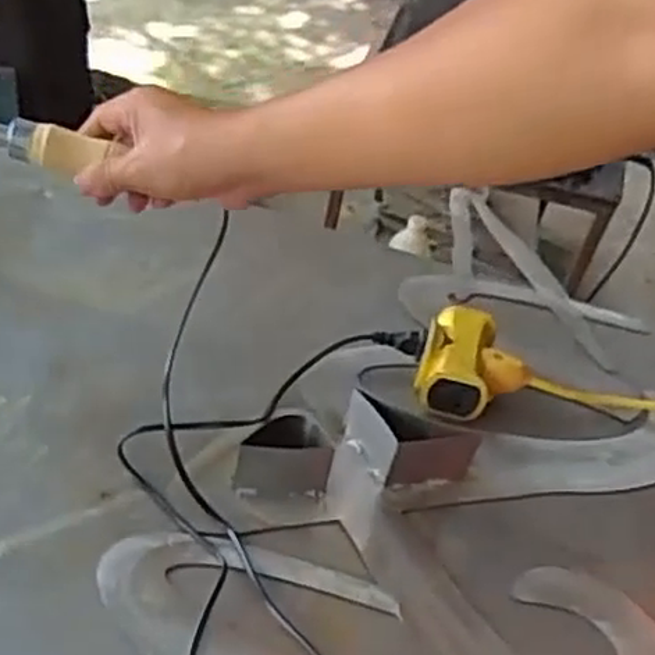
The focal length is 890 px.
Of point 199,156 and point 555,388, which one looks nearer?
point 199,156

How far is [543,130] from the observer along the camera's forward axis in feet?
1.508

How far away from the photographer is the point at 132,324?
74.8 centimetres

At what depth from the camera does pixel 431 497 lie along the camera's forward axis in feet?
2.158

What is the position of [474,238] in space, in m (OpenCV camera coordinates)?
(0.134, -0.079, 0.875)

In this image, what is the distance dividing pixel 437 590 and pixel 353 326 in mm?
277

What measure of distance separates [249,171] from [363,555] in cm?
26.6

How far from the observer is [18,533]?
576 millimetres

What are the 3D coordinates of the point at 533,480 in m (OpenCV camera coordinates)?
(0.152, 0.115, 0.678)

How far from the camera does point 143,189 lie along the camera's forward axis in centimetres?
61.2

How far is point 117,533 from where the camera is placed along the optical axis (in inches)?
23.13

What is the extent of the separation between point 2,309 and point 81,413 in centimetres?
12.1

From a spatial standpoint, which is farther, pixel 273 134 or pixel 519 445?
pixel 519 445

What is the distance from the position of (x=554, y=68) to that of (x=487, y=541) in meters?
0.332

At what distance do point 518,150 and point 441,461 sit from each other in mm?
275

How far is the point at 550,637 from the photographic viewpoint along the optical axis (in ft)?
1.918

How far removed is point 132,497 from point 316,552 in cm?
13.5

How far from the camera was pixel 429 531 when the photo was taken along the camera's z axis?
0.635 metres

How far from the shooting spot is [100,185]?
62.5 centimetres

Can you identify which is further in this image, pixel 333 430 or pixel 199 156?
pixel 333 430

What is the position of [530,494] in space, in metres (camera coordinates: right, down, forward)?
(0.149, 0.125, 0.673)
